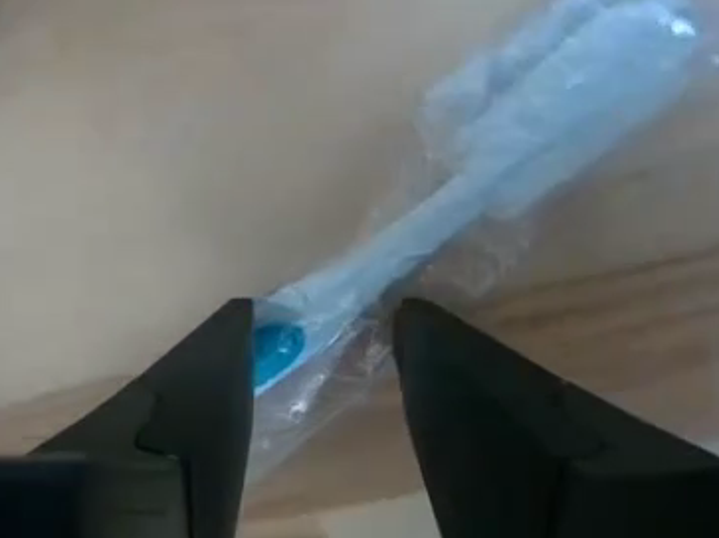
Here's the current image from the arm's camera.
[request] Checking alignment with the toothbrush: does the arm go left or right? Reply in plain English.
[reply] right
[request] depth of the toothbrush
Reply in plain English.
[reply] It's about 3 in away.
